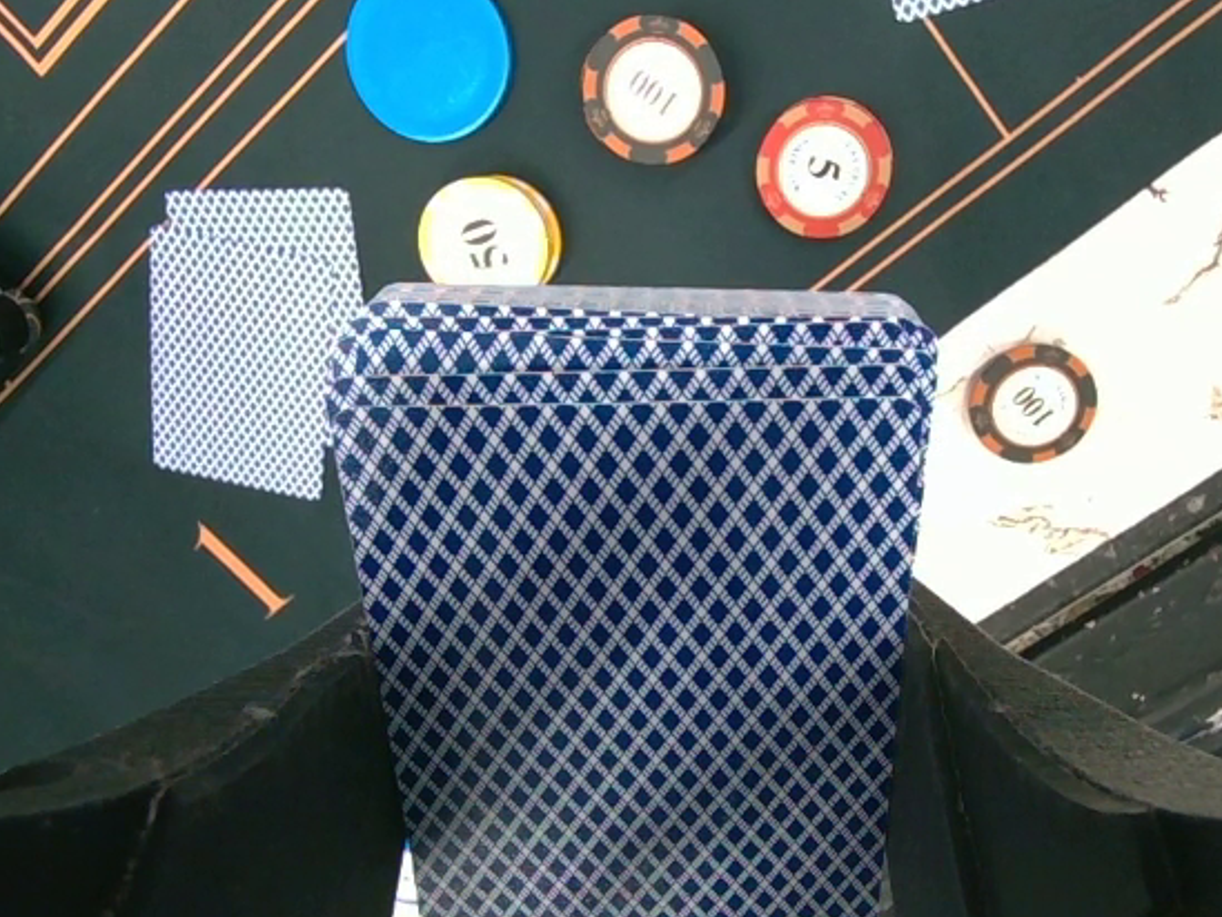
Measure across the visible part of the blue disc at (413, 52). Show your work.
Physical size ≈ 4.9 cm
Edge pixels: (348, 52), (508, 52)
Size in the image = 508 − 348 = 160 px
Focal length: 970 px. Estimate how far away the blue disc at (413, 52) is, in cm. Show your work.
Depth = focal length × physical size ÷ size in the image = 970 × 4.9 ÷ 160 = 29.7 cm
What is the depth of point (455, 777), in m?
0.120
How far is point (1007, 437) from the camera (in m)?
0.314
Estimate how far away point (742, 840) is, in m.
0.123
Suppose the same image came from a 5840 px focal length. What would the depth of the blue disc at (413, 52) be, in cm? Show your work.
Depth = focal length × physical size ÷ size in the image = 5840 × 4.9 ÷ 160 = 178.9 cm
